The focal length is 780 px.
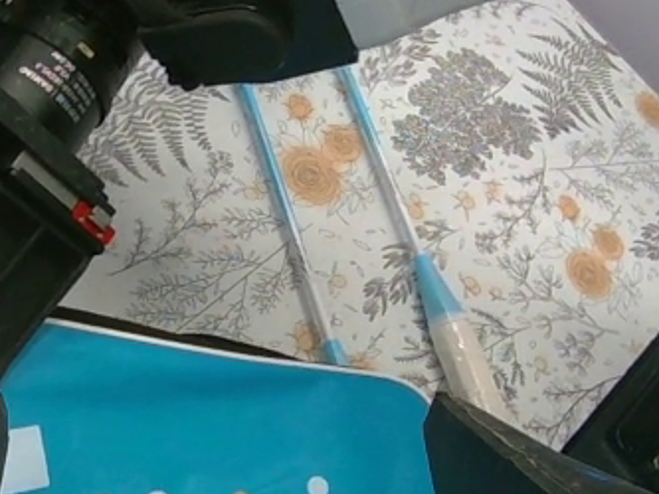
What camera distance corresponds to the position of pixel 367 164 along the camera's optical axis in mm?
544

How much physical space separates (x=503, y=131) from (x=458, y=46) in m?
0.083

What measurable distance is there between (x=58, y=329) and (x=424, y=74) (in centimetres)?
38.8

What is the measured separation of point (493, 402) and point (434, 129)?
0.218 meters

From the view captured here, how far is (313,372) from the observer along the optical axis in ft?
1.260

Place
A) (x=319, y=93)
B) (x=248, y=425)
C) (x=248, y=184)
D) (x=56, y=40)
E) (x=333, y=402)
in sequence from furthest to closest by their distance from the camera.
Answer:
1. (x=319, y=93)
2. (x=248, y=184)
3. (x=333, y=402)
4. (x=248, y=425)
5. (x=56, y=40)

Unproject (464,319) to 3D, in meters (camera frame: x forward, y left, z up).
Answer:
(0.484, -0.080, -0.044)

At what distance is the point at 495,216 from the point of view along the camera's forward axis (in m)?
0.574

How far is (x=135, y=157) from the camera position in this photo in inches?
18.22

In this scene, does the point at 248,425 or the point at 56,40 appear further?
the point at 248,425

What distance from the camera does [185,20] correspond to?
290mm

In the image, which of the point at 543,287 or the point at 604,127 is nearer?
the point at 543,287

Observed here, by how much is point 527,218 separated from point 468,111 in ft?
0.312

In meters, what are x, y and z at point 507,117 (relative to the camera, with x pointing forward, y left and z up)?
(0.633, -0.135, 0.099)

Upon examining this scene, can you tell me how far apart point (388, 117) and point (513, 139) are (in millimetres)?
109

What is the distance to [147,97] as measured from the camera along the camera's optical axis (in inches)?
19.23

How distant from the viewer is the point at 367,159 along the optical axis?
54.6 centimetres

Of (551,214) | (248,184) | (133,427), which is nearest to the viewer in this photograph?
(133,427)

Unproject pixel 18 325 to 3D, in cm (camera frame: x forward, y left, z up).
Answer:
(29.0, 12.1, -3.0)

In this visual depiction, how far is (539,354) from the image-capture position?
527mm

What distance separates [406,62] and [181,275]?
27.5 cm

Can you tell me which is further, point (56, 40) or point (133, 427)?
point (133, 427)

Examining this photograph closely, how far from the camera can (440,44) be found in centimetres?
64.3
